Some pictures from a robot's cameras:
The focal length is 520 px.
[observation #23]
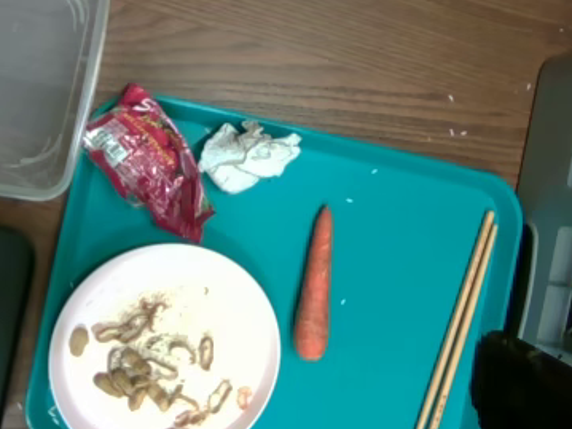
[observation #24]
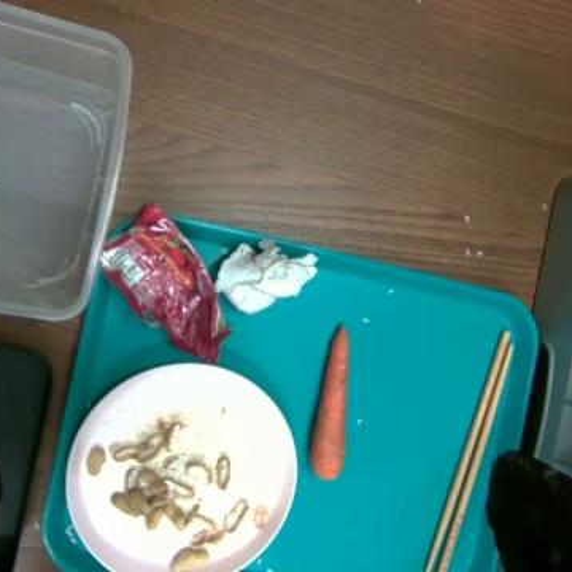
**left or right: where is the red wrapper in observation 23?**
Left

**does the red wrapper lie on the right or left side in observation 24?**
Left

